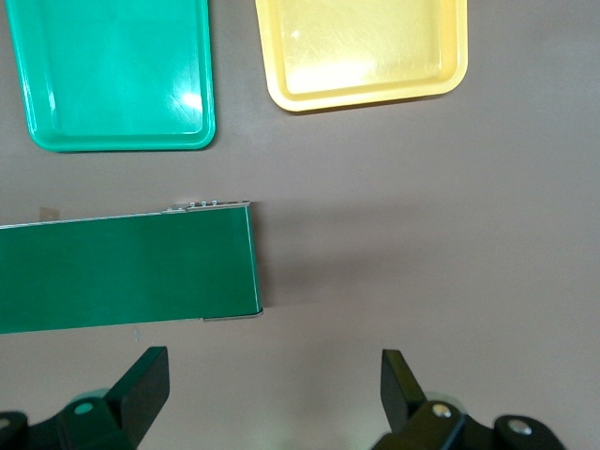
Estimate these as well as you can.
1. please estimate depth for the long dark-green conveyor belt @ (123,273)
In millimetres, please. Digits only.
483
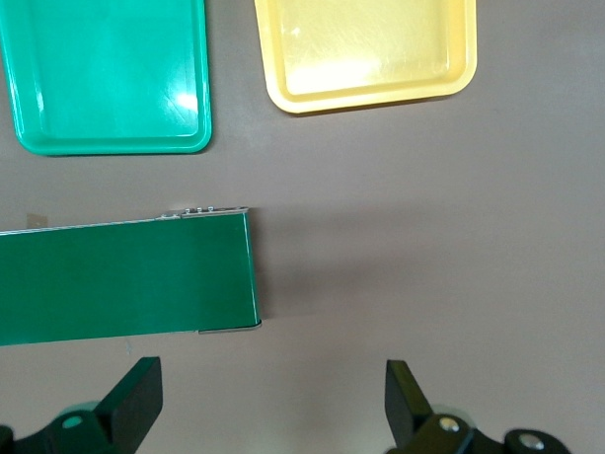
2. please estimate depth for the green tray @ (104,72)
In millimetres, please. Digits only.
499
